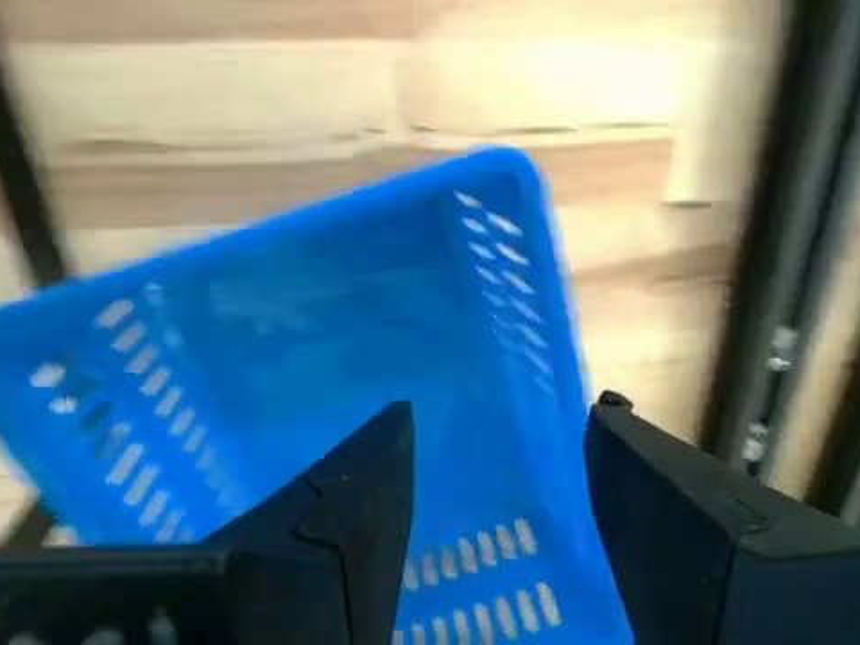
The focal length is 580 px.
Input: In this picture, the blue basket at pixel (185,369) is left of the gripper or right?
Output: left
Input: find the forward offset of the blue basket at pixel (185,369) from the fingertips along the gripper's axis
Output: approx. 60 millimeters
